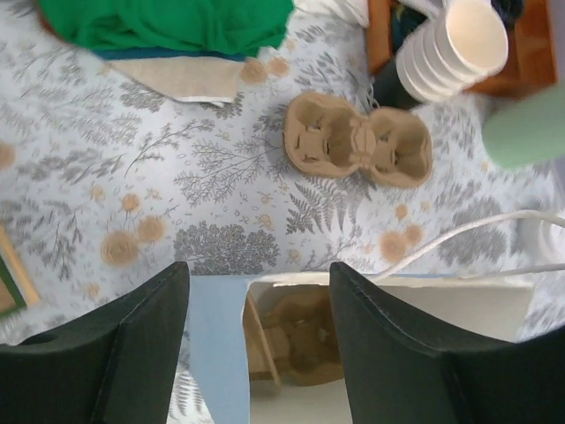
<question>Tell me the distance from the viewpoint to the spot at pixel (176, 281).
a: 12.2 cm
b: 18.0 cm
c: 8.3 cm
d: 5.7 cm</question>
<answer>a: 12.2 cm</answer>
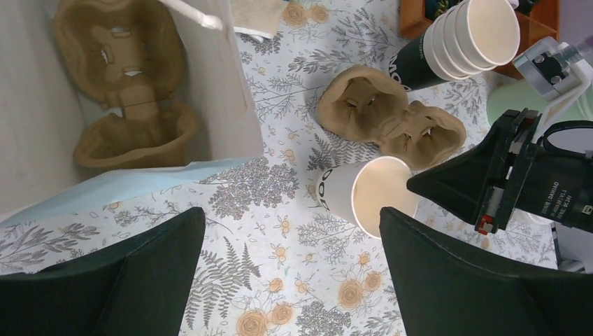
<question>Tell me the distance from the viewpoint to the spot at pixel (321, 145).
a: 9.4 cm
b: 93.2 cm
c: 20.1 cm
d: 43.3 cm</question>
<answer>d: 43.3 cm</answer>
